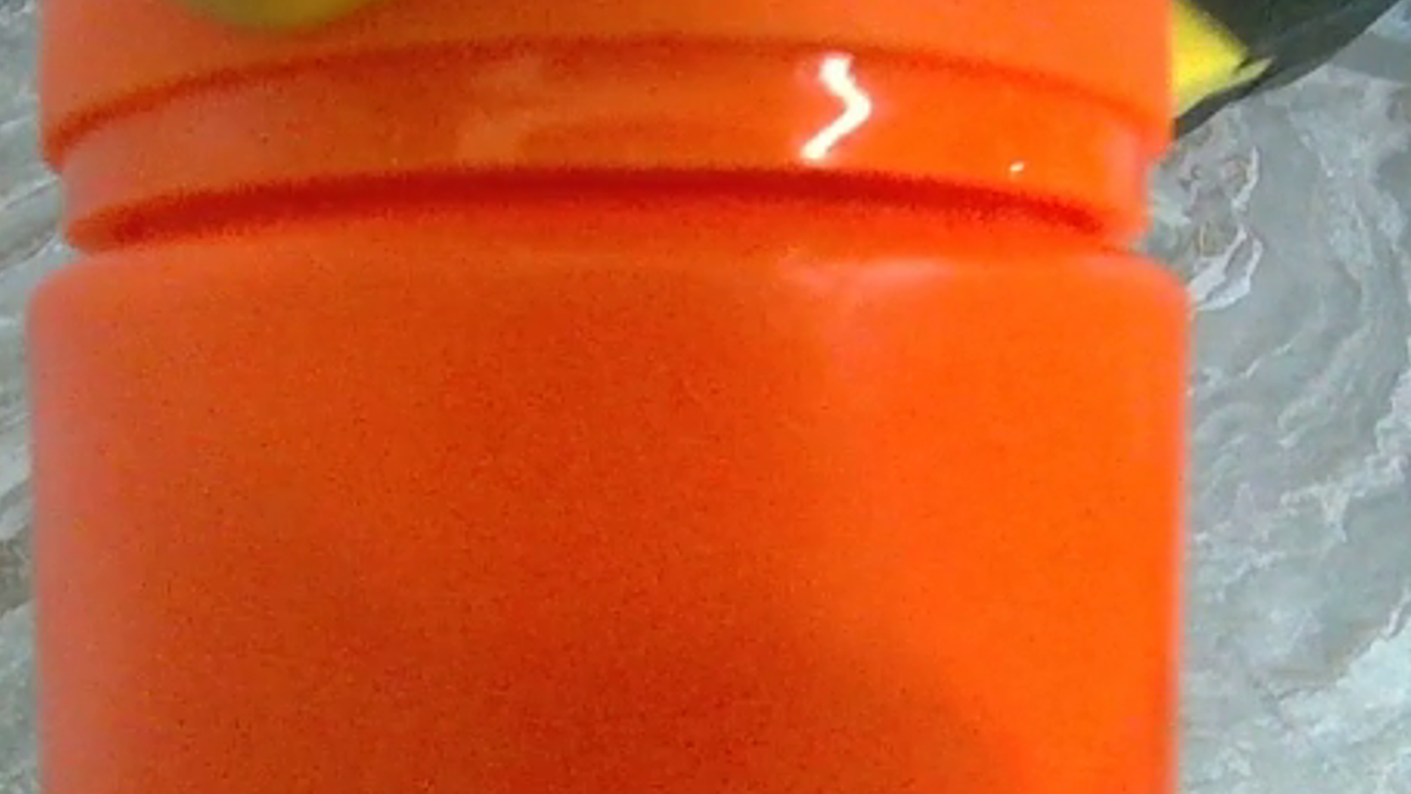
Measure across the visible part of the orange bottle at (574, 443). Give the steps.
Physical size ~ 5.2 cm
Opposite edges: (35, 443), (1176, 443)
Size in the image = 1176 - 35 = 1141 px
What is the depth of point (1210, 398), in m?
0.411
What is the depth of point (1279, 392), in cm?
41.3
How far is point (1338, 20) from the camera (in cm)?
9.3
